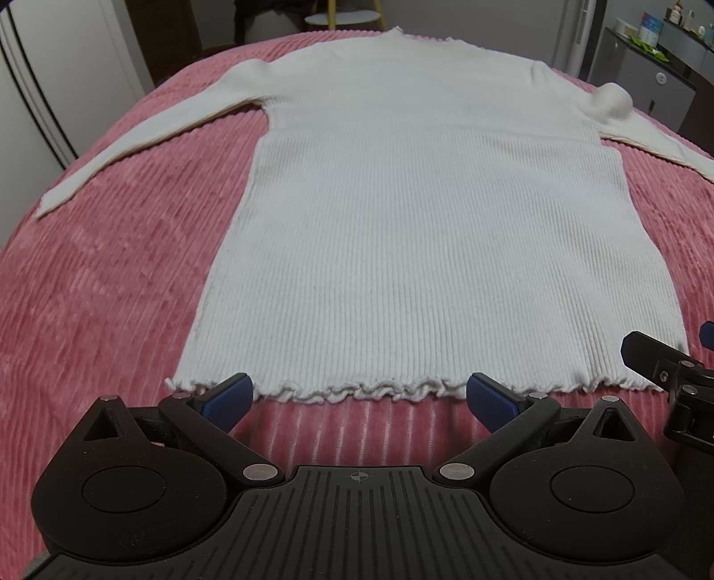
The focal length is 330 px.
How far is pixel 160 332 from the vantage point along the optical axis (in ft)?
0.655

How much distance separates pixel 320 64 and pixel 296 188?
0.836ft

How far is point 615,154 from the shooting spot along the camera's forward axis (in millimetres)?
240

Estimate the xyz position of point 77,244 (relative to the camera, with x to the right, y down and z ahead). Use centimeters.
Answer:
(-27.9, -5.1, 24.2)

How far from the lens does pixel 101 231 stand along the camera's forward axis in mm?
249

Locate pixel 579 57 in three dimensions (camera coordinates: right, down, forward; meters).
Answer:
(0.976, -1.057, 0.947)

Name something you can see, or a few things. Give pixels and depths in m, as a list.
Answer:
- white ribbed long-sleeved sweater (424, 232): 0.230 m
- pink corduroy bedspread (112, 277): 0.223 m

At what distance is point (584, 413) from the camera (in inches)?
3.19

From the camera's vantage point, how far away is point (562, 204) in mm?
238

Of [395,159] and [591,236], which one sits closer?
[591,236]

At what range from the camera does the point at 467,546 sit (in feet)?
0.137

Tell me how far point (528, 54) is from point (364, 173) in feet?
5.830

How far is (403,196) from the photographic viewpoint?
0.812ft

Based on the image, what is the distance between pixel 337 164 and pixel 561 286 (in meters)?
0.203

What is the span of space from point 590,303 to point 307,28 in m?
1.852

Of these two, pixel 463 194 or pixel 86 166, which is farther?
pixel 86 166

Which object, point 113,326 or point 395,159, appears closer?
point 113,326

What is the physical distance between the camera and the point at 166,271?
0.742ft
